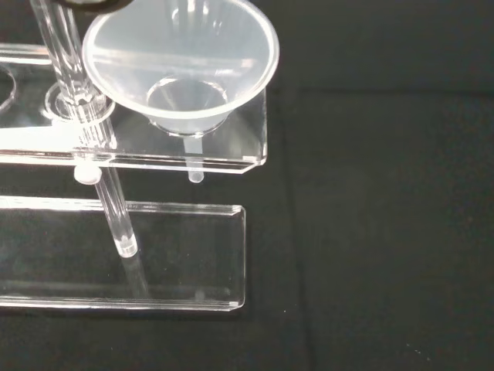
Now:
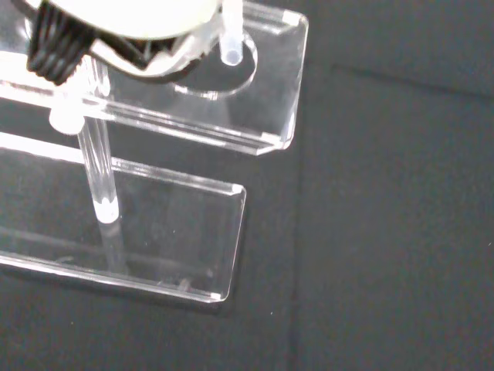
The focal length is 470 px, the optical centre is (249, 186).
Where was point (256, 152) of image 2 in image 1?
[240, 172]
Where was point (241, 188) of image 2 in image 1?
[240, 207]
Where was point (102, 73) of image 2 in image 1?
[109, 133]
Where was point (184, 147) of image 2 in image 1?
[184, 180]
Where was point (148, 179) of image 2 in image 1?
[158, 214]
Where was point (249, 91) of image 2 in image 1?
[227, 125]
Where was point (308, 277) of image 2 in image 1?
[311, 274]
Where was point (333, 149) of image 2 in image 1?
[315, 159]
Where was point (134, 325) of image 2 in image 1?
[167, 341]
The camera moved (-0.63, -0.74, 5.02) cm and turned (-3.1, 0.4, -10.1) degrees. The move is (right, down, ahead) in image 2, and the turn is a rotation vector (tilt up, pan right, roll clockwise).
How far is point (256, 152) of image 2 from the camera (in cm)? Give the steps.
Same point in image 1: (240, 172)
Lens distortion: small
Without the rotation = (240, 172) rotated by (3.1, -0.4, 10.1) degrees = (242, 145)
Parallax in x = 242 - 256 = -14 px
Pixels from centre = 242 - 249 = -7 px
Depth = (focal length · move right - pixels from centre · move ahead) / parallax = (470 · (-0.63) - (-7) · 5.02) / (-14) = (-296.1 - (-35.14)) / (-14) = -260.96 / (-14) = 18.6 cm
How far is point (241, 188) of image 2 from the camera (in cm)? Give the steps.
Same point in image 1: (240, 207)
Lens distortion: small
Without the rotation = (240, 207) rotated by (3.1, -0.4, 10.1) degrees = (235, 179)
Parallax in y = 179 - 188 = -9 px, too small to triangulate
Depth ≈ 39.2 cm
